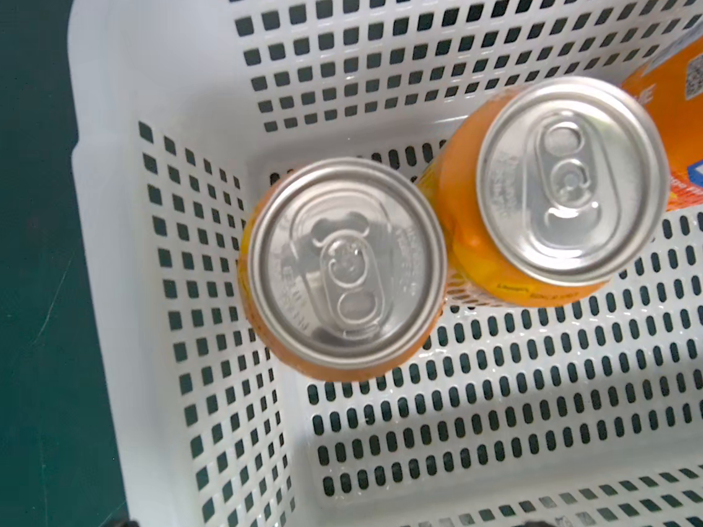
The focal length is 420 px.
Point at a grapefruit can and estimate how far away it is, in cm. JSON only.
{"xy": [342, 262], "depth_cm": 11.5}
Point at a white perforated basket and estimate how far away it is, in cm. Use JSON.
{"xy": [697, 417], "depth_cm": 22.8}
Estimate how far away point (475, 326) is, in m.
0.233
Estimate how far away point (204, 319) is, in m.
0.161
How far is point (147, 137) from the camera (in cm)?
14.7
